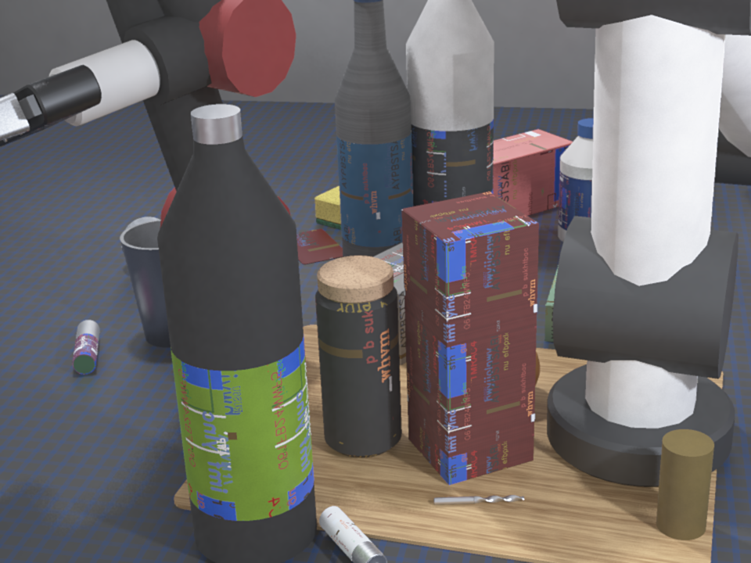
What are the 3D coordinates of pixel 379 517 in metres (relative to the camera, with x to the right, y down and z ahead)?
(0.003, 0.171, 0.865)

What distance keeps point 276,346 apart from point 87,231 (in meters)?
0.700

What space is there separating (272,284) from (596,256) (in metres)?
0.254

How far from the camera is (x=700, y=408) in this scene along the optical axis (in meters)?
0.917

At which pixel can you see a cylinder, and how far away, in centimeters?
(684, 484), 80.9 centimeters

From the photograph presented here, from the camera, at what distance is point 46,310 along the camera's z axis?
1206 millimetres

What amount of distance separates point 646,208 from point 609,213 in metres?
0.030

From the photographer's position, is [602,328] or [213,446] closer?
[213,446]

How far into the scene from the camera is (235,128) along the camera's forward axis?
2.368 ft

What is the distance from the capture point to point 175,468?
3.074ft

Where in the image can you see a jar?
[359, 356]

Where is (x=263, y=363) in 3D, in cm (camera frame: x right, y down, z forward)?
(-7.1, 5.2, 75.5)

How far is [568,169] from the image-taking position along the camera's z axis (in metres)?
1.275

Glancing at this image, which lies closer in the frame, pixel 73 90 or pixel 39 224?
pixel 73 90

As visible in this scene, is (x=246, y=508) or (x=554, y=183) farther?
(x=554, y=183)

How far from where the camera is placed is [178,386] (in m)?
0.782

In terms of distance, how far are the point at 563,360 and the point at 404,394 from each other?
0.497 ft

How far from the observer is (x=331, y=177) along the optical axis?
1532mm

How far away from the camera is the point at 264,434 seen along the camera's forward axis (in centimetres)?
77.6
